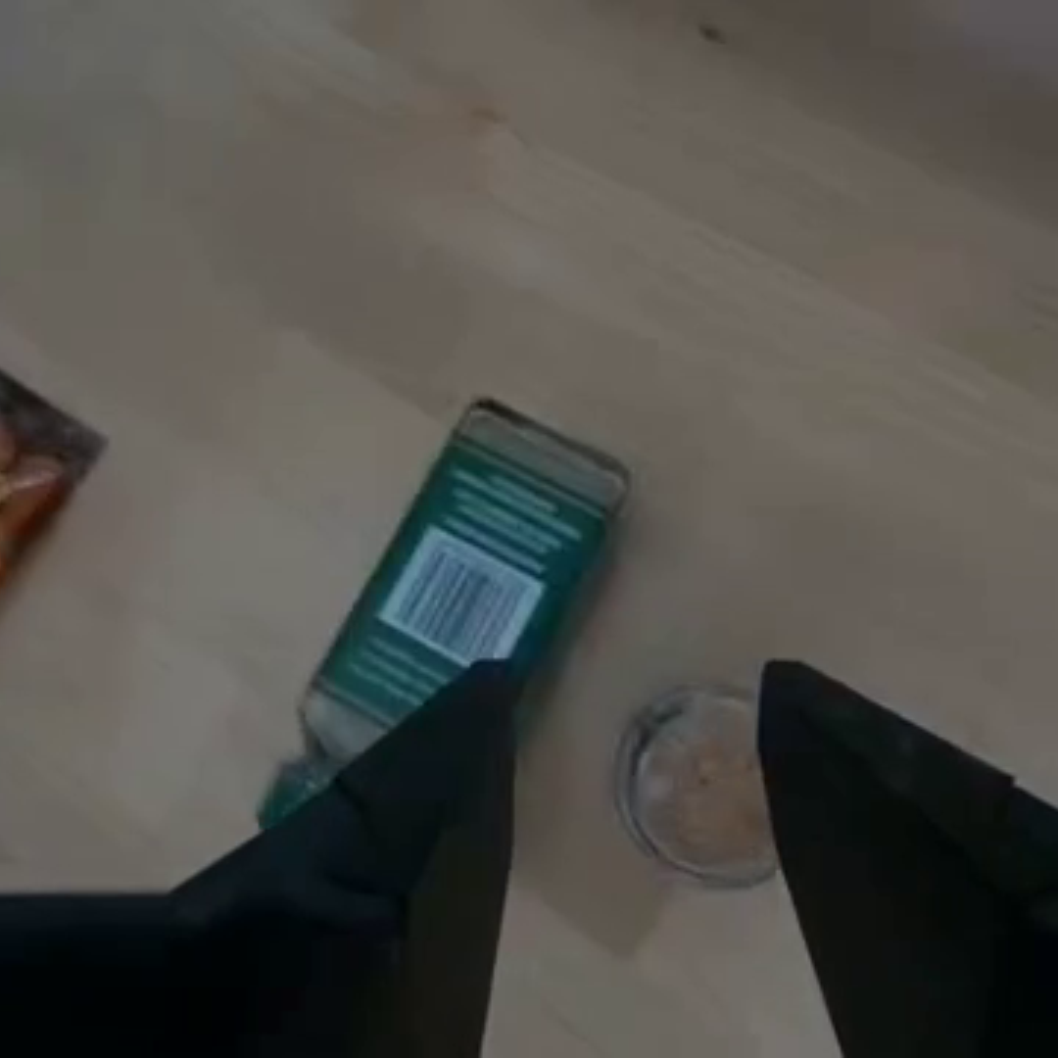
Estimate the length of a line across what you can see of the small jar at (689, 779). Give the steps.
Actual size: about 4.6 cm
Edge pixels: (677, 687), (703, 882)
Size in the image = sqrt((703 - 677)^2 + (882 - 687)^2) = 197 px
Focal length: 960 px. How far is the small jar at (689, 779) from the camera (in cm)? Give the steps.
Distance from the camera = focal length * actual size / size in the image = 960 * 4.6 / 197 = 22.4 cm
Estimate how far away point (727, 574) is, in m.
0.241
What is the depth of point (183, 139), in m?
0.289
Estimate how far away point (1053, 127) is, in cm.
25.5
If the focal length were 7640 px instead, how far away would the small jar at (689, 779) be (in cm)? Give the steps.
Distance from the camera = focal length * actual size / size in the image = 7640 * 4.6 / 197 = 178.4 cm
